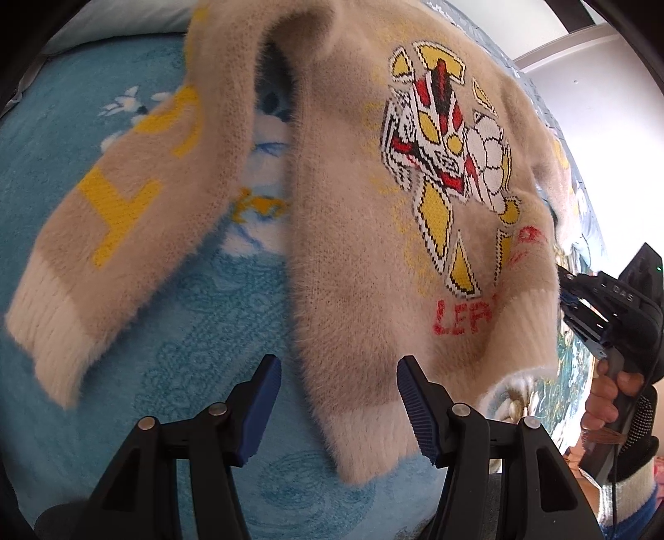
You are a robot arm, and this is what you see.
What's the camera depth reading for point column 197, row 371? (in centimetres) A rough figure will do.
11 centimeters
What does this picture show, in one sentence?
A fluffy beige knit top lies on a blue floral bed covering, with black gripper jaws in front of it and a person's hand holding a black device at the right.
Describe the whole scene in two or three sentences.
A fuzzy beige sweater with a yellow, red and white design is spread out on blue patterned bedding. Two dark gripper fingers reach in from the bottom of the view. On the right, a hand holds a black handheld device.
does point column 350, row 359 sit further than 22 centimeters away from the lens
No
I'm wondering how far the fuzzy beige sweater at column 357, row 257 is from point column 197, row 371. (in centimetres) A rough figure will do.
10 centimeters
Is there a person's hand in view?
Yes, on the right side.
